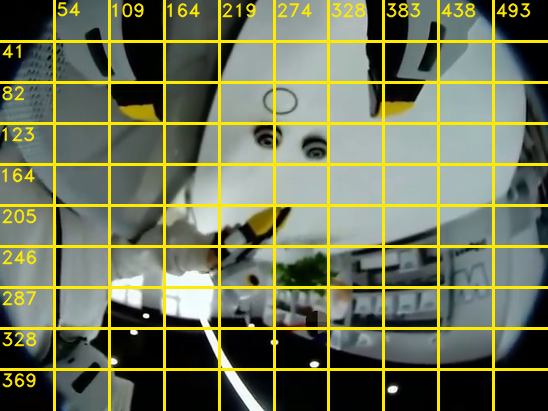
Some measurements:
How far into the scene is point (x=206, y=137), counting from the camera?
Looks like 27.8 cm.
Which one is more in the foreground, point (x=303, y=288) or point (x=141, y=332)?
Should be point (x=303, y=288).
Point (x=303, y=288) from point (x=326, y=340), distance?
Just about 316.5 cm.
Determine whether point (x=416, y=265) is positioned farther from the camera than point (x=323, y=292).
yes
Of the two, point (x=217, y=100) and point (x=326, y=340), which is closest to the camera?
That's point (x=217, y=100).
